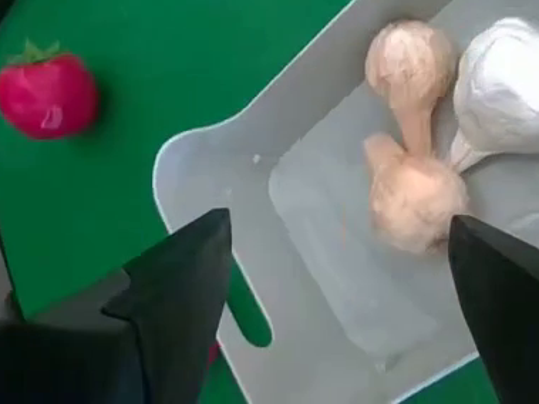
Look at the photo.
1. Determine the physical width of the red fruit at (x=46, y=90).
Roughly 66 mm.
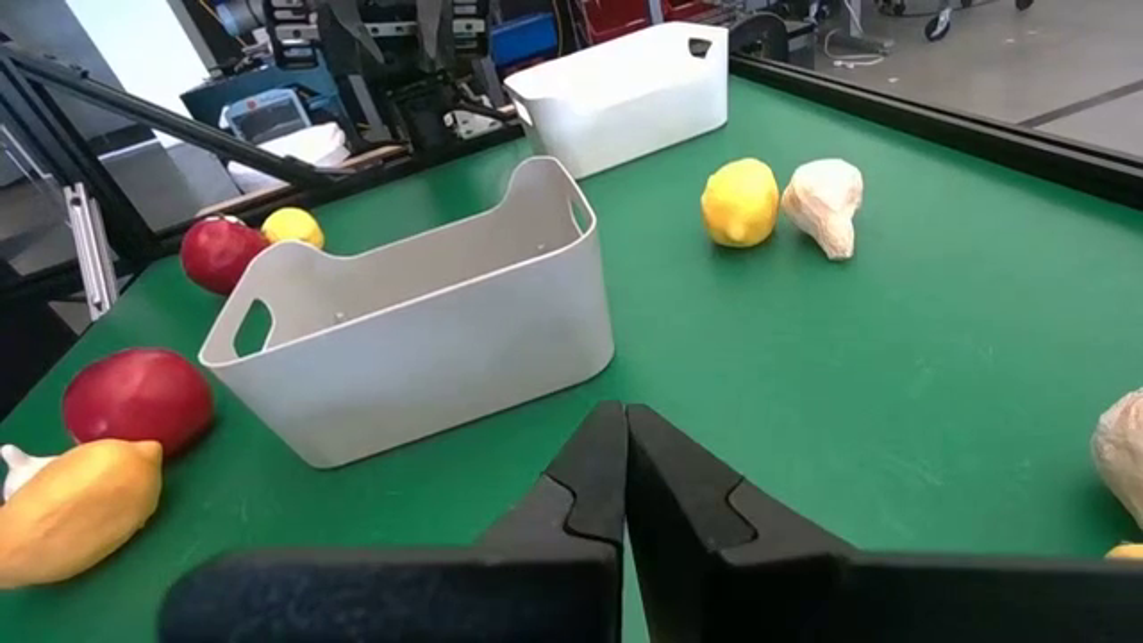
2. Determine the physical width of the garlic bulb at (x=824, y=190).
Roughly 40 mm.
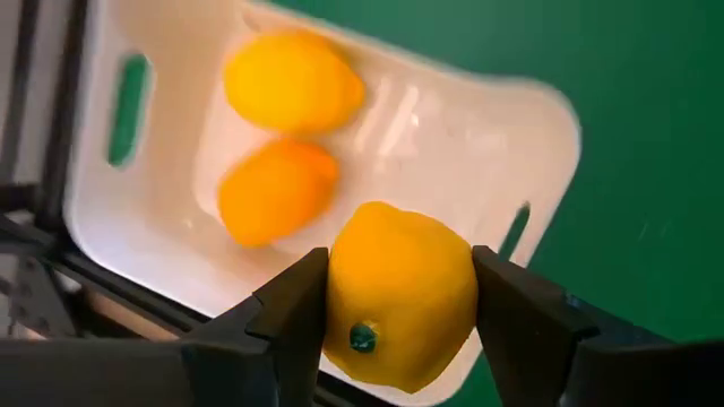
3. Determine the physical width of the yellow lemon at (x=277, y=188).
Roughly 45 mm.
